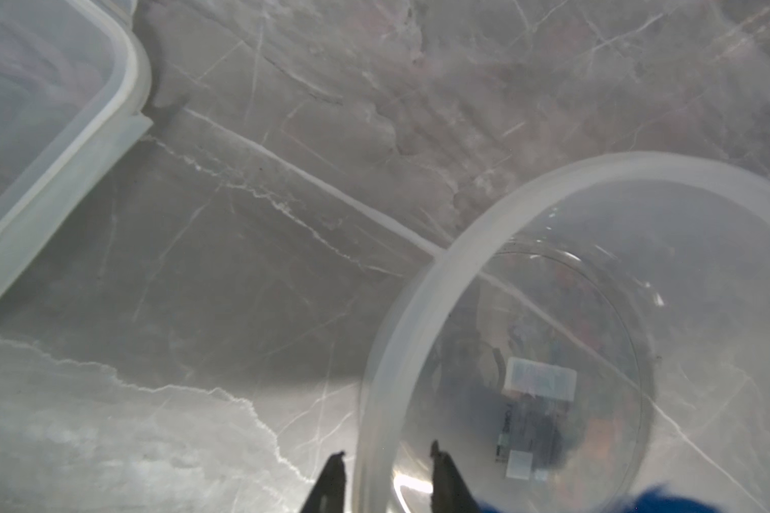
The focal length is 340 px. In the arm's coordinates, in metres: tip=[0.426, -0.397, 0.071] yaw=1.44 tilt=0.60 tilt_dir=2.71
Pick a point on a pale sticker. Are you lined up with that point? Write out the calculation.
Pale sticker: pixel (534, 378)
Where the gripper would land if it went straight down: (395, 470)
Gap right in the image ≈ 0.074 m
Gap up in the image ≈ 0.013 m
Image right, in the arm's axes = (cos(yaw), sin(yaw)) = (cos(1.44), sin(1.44)) = (0.130, 0.991)
Image up, in the arm's axes = (-sin(yaw), cos(yaw)) = (-0.991, 0.130)
Move = gap right · image right + gap up · image up = 0.074 · (0.130, 0.991) + 0.013 · (-0.991, 0.130) = (-0.003, 0.075) m
New position = tip + move = (0.426, -0.397) + (-0.003, 0.075) = (0.423, -0.322) m
Distance to move = √((-0.003)² + 0.075²) = 0.075 m
Lined up (within 0.02 m)? 0.075 ≥ 0.02, so no
